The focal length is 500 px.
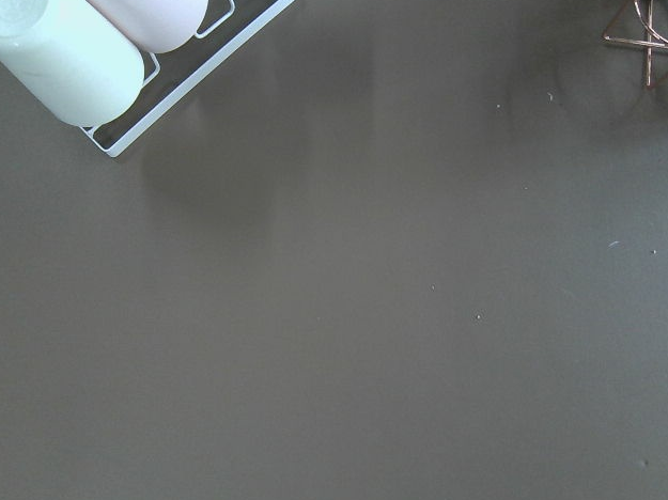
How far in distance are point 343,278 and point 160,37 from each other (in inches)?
8.71

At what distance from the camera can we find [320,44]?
17.51 inches

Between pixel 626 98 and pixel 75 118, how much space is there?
0.441m

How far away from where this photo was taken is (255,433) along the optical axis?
376mm

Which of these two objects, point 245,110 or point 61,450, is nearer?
point 61,450

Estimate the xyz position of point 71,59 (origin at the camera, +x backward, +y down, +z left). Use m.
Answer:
(-0.306, -0.118, 0.162)

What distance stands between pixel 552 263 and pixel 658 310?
0.089m

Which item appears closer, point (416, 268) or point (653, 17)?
point (416, 268)

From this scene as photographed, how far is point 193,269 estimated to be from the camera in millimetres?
404

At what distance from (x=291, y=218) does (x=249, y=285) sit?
0.213ft

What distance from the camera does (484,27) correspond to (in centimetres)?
44.5

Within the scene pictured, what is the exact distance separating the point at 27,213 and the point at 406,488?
1.239 ft

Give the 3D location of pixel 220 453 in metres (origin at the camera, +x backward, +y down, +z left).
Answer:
(-0.373, 0.153, 0.085)

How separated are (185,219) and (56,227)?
0.108m

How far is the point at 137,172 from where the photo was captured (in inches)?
16.65

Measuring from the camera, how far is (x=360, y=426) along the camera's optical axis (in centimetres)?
37.5

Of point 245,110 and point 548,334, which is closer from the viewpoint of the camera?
point 548,334

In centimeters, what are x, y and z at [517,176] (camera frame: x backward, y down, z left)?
(-41.5, -6.1, -15.3)

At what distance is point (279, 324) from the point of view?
0.393 m

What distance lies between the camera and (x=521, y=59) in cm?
43.7

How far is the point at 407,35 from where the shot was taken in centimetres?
44.5
